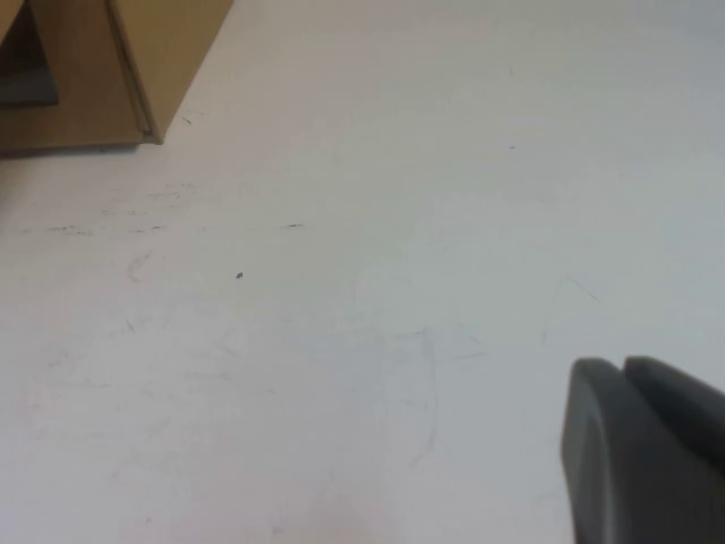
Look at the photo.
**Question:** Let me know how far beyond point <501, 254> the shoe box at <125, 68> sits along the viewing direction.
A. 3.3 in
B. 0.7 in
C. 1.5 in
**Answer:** A

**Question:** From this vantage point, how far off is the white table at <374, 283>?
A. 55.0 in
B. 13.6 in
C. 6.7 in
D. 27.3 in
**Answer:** B

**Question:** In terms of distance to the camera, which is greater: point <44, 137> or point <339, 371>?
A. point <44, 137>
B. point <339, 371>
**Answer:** A

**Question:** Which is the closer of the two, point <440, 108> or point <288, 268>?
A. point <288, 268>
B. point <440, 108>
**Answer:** A

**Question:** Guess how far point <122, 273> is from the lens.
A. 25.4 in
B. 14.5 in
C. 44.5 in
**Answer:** B

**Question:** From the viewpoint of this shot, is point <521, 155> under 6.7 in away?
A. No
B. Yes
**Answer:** A

